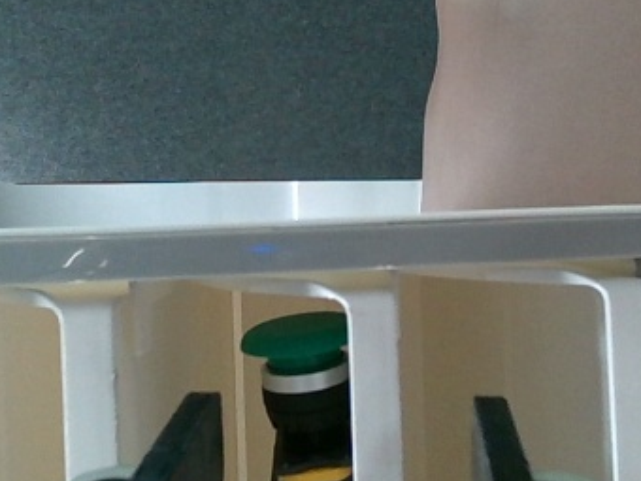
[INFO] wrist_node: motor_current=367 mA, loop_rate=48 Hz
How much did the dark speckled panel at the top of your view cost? I can't tell what the panel cost from a photo.
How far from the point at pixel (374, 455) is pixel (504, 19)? 10.7 inches.
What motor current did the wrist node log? The wrist node logged a motor current of 367 mA.
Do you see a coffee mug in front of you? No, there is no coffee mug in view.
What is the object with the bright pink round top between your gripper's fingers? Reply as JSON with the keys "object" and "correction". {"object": "a mushroom-shaped push button", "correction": "its round top is green, not pink"}
